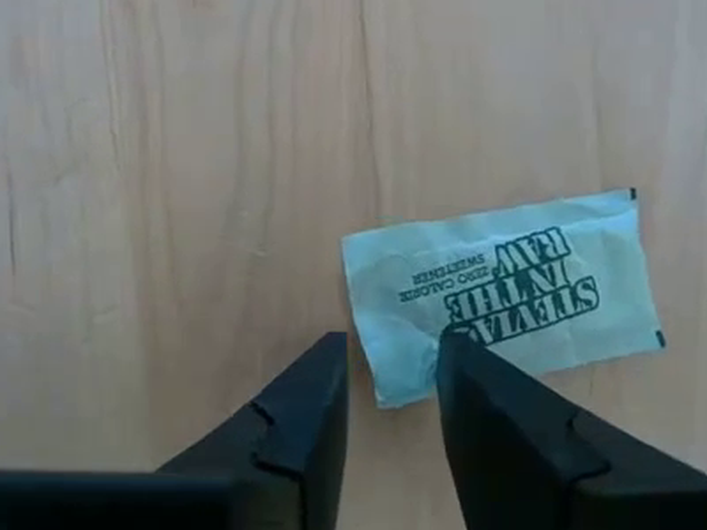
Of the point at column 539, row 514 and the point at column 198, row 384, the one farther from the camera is the point at column 198, row 384.
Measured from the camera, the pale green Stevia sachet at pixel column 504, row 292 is 0.114 m away.
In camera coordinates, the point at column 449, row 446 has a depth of 0.095 m.
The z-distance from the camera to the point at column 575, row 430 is 0.069 m.
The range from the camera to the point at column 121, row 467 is 0.103 m.
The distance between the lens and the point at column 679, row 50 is 0.123 m.
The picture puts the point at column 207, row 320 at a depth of 0.105 m.
